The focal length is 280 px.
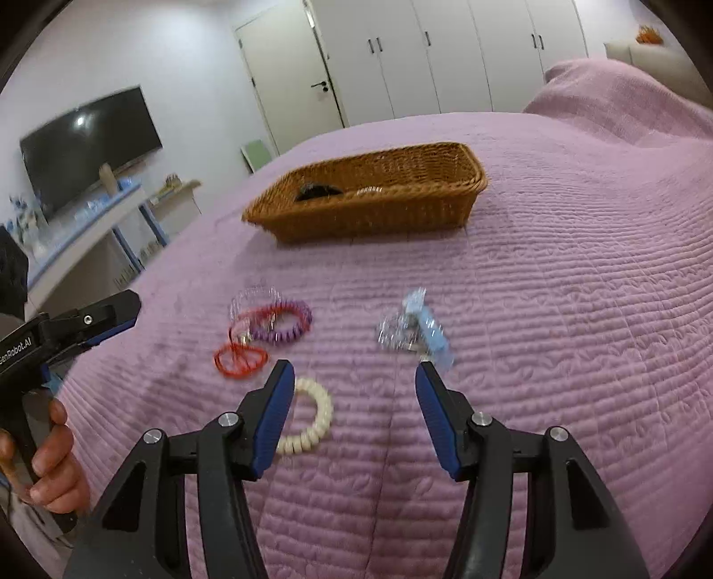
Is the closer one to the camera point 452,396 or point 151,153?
point 452,396

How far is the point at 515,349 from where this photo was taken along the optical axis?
0.160 metres

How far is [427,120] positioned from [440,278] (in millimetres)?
1070

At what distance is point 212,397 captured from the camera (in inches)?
7.41

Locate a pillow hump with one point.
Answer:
(624, 98)

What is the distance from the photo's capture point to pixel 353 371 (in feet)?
0.598

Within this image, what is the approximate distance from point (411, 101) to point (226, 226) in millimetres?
1857

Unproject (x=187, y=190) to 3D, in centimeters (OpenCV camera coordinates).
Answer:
(-121.6, -77.2, 161.1)

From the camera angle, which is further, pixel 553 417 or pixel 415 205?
pixel 415 205

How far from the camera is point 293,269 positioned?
298mm

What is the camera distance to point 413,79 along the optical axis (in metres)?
1.489

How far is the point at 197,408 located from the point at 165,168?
2004 mm

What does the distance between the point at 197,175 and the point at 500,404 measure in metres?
2.294

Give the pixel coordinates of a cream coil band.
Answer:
(311, 422)

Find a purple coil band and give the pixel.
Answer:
(285, 327)

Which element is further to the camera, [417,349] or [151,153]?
[151,153]

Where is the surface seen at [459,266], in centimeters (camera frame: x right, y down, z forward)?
(9.5, -2.7, 23.5)

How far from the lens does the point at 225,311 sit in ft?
0.889

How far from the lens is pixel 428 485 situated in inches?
4.54

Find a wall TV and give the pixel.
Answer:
(89, 142)

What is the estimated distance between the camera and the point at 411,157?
0.365 meters

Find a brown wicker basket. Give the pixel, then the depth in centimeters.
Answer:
[369,214], 27.3 centimeters
